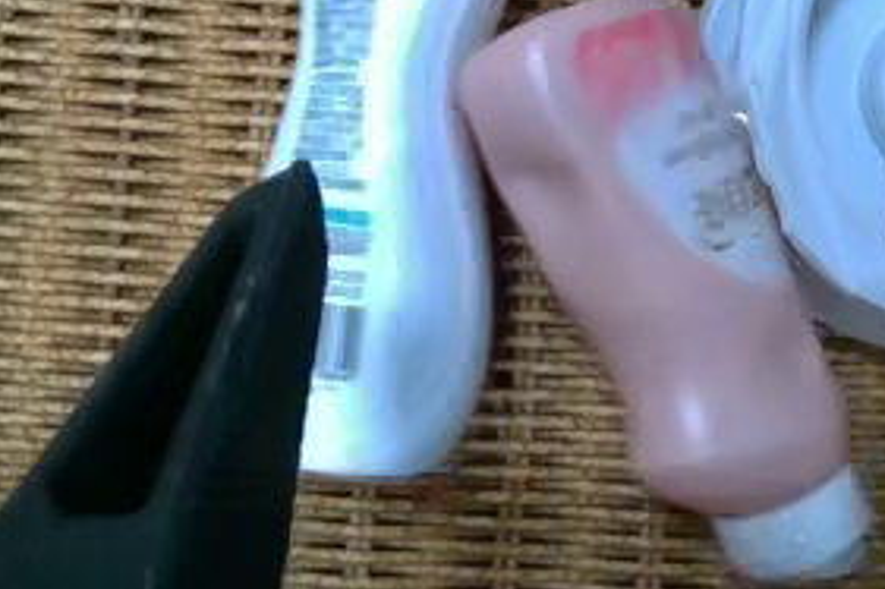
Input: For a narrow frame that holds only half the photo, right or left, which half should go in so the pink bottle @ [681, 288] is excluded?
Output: left
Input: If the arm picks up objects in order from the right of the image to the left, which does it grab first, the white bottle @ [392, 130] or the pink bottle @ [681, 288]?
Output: the pink bottle
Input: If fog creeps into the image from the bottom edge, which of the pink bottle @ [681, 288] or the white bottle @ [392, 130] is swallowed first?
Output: the pink bottle
